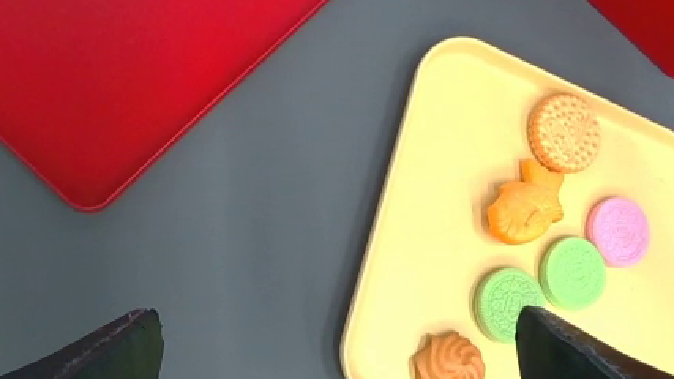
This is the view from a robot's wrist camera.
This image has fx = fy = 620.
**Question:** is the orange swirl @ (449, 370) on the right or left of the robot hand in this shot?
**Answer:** right

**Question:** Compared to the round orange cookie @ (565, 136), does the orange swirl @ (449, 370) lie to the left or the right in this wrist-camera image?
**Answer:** left

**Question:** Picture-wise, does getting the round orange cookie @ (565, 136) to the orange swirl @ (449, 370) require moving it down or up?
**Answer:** down

